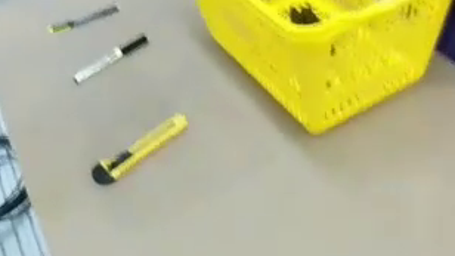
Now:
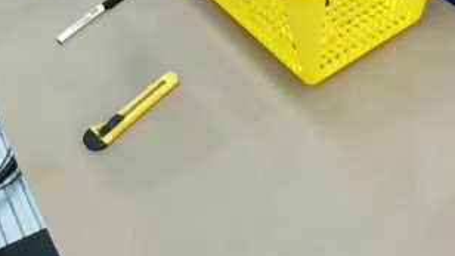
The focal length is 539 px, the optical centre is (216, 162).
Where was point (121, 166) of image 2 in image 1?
[129, 200]
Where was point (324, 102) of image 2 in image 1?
[327, 150]
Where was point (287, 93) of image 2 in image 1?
[292, 141]
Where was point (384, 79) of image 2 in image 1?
[386, 131]
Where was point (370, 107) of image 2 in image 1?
[371, 158]
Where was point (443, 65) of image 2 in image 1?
[444, 120]
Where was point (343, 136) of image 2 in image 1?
[344, 185]
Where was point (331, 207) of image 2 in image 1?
[328, 251]
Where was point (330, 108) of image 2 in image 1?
[332, 158]
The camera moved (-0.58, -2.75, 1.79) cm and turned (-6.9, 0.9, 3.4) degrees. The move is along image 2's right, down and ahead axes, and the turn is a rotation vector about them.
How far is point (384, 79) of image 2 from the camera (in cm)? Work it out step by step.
Same point in image 1: (386, 131)
Lens distortion: too large to triangulate
Estimated depth ≈ 60.4 cm
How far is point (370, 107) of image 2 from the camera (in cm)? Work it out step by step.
Same point in image 1: (371, 158)
Lens distortion: too large to triangulate
Estimated depth ≈ 59.5 cm
